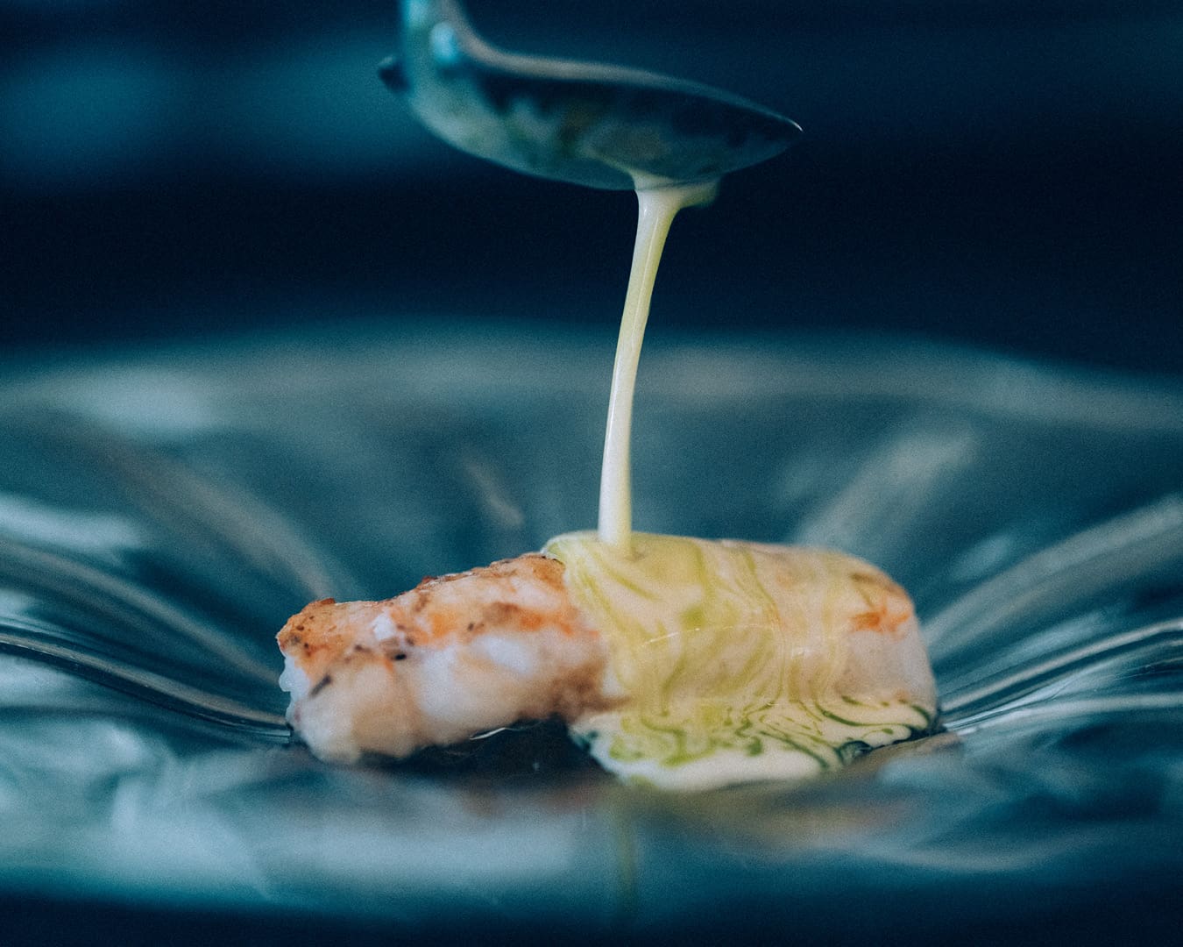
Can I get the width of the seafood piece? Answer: 3.0 cm.
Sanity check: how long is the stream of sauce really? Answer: 4.6 cm.
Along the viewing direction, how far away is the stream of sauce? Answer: 27.2 cm.
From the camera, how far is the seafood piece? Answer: 26.3 cm.
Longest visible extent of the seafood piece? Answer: 7.9 cm.
